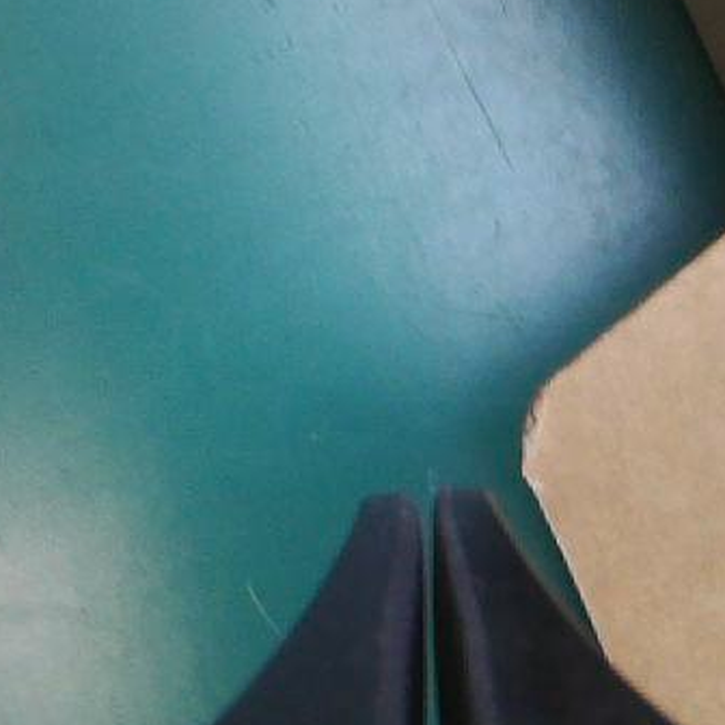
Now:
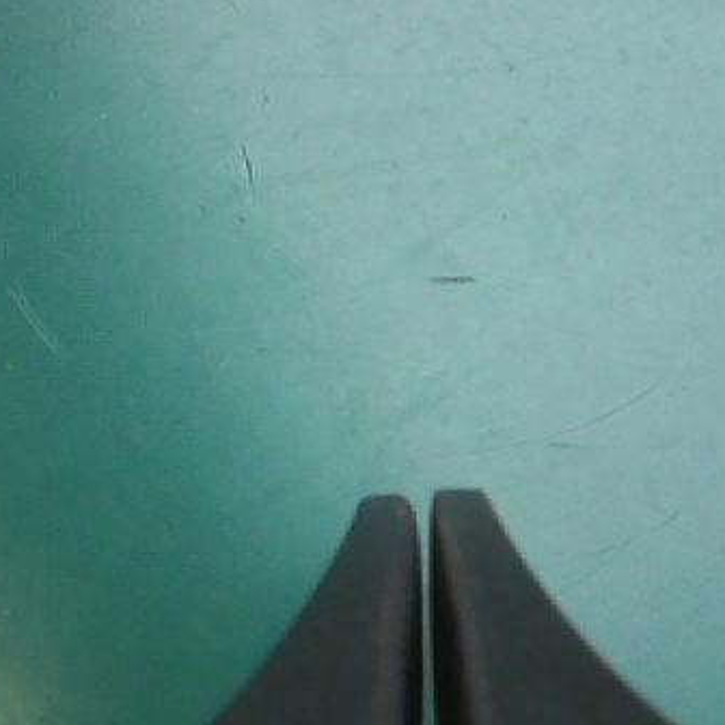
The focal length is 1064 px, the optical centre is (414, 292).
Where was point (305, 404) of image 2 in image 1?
hidden
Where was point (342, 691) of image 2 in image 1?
on the gripper
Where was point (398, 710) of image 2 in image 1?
on the gripper
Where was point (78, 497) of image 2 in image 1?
out of view
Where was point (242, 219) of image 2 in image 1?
hidden
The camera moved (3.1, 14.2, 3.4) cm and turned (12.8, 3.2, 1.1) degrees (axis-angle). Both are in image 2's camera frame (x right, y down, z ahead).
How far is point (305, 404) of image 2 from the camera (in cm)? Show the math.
Same point in image 1: hidden, so can't triangulate
Depth by eye ≈ 21.7 cm
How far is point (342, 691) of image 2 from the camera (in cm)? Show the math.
Same point in image 1: it moves with the camera, so can't triangulate
Depth by eye ≈ 7.8 cm
